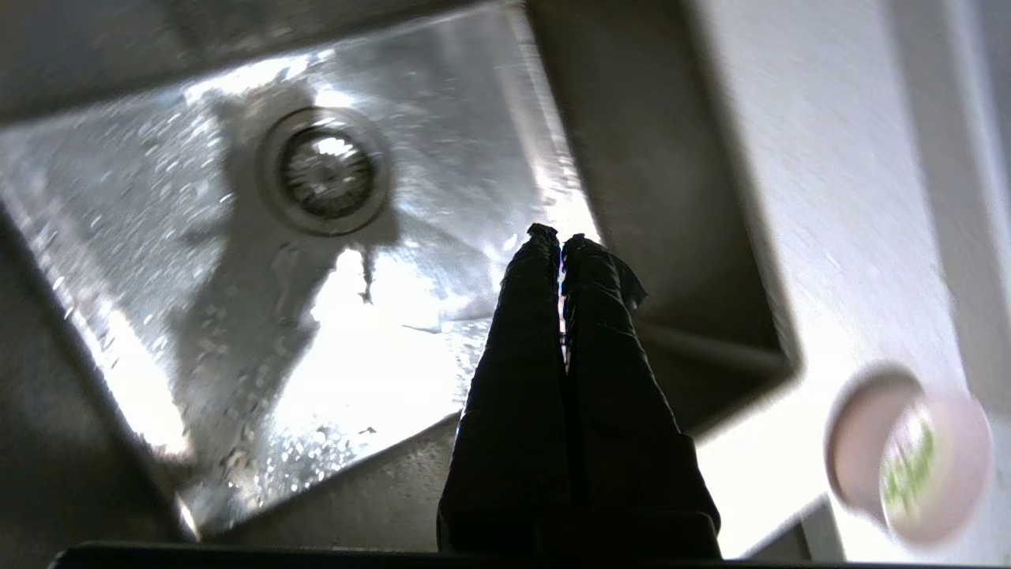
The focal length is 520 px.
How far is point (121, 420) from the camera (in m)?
0.436
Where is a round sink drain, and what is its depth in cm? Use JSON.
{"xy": [321, 156], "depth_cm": 47.9}
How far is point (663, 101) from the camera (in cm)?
40.6
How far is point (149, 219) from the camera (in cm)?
43.1
